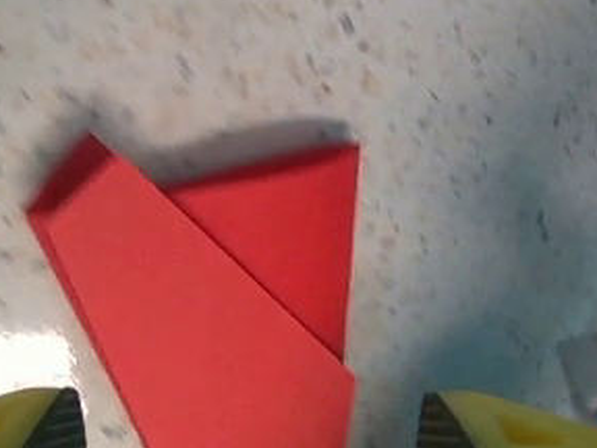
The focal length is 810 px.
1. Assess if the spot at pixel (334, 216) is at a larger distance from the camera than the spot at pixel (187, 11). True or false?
True.
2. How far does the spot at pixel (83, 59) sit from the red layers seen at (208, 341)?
Approx. 0.065 meters.
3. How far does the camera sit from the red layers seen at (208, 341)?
Approx. 0.170 meters.
